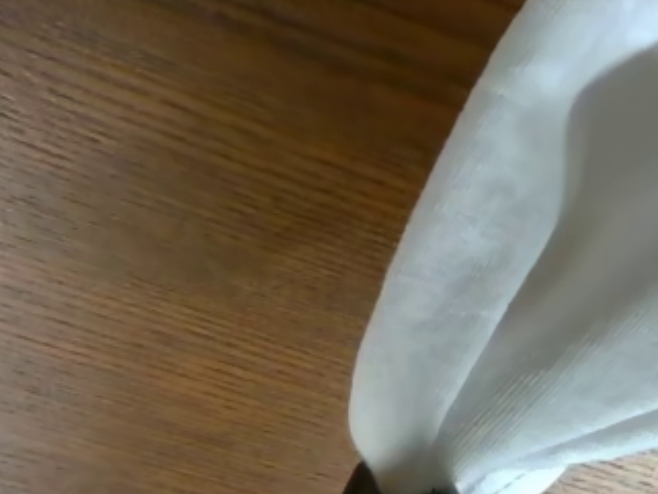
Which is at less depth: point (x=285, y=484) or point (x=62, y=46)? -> point (x=62, y=46)
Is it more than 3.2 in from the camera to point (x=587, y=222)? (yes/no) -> yes
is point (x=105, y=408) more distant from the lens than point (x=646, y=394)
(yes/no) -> yes
